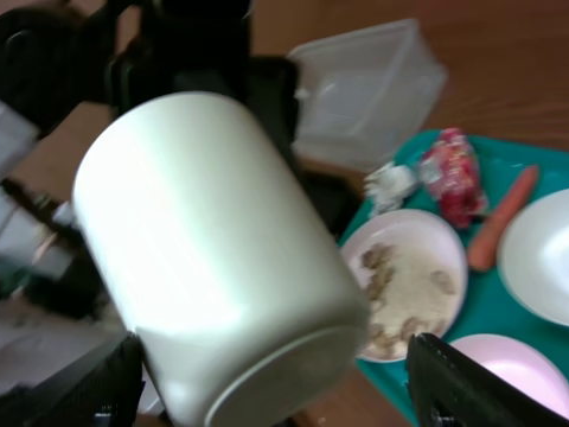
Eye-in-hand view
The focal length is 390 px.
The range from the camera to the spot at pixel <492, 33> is 55.0 centimeters.
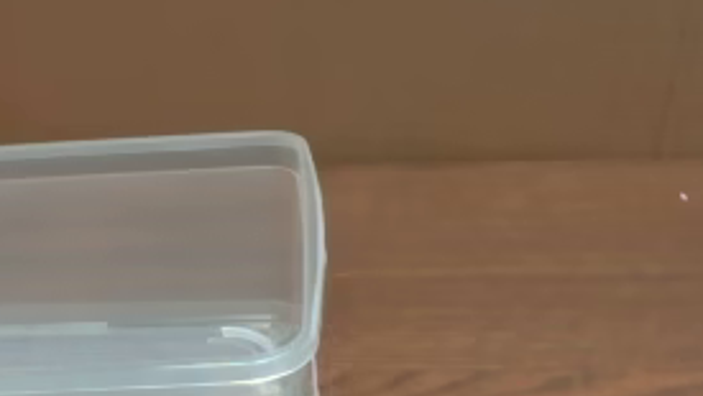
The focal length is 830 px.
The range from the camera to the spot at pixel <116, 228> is 40.2 centimeters.
